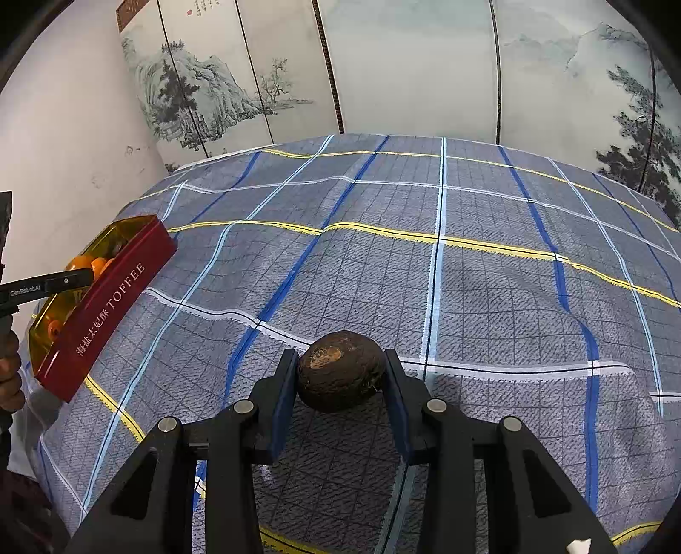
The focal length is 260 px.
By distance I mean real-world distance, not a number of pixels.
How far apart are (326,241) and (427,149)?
0.265 metres

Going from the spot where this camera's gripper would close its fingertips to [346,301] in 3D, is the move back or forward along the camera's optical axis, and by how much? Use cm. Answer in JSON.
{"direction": "forward", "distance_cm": 4.1}

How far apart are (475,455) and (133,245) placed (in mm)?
312

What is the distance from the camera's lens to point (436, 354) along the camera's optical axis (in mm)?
133

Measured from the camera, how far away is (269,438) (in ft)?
0.211

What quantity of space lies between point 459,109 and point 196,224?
722mm

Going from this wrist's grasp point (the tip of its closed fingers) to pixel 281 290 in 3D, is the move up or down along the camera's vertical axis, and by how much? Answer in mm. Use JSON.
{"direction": "up", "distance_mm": 35}

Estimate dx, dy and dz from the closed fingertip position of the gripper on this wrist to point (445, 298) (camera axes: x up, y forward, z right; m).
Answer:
(0.030, 0.028, 0.067)

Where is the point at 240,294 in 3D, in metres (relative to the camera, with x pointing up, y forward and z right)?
(-0.004, 0.189, -0.075)

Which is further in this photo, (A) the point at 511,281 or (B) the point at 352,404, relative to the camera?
(A) the point at 511,281

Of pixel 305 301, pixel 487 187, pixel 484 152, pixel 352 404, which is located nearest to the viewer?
pixel 352 404

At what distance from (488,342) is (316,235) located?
0.533 feet

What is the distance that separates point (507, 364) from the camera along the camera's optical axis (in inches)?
4.58

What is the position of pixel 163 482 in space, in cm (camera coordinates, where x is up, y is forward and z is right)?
(-4.8, 4.0, -4.4)

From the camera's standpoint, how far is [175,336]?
173mm

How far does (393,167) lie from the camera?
12.22 inches

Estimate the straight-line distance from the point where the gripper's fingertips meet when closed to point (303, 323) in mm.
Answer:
44

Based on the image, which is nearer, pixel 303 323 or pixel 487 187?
pixel 303 323

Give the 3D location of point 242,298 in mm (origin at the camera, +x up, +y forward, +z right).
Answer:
(-7, 185, -72)

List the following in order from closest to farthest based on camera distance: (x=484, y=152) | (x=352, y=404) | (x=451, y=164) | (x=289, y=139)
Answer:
(x=352, y=404)
(x=451, y=164)
(x=484, y=152)
(x=289, y=139)

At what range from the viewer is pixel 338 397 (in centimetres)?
9.5

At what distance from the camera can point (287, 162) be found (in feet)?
1.293

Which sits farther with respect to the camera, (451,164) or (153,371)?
(451,164)

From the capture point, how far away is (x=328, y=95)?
677mm

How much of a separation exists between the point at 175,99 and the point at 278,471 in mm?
1698

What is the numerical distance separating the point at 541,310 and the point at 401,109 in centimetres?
73.6

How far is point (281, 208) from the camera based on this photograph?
10.95 inches
